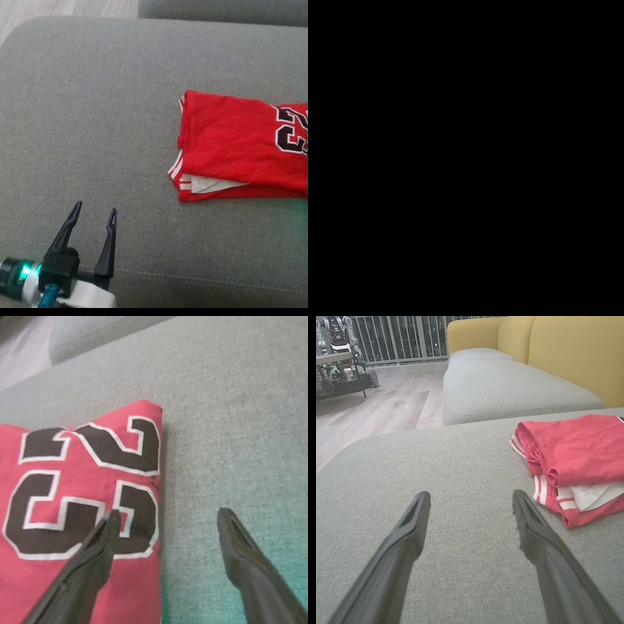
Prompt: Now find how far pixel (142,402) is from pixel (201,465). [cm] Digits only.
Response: 5.1

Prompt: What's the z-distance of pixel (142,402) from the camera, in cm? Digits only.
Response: 14.8

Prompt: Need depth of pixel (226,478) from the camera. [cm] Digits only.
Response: 13.1

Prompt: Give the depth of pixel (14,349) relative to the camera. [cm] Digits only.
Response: 171.0

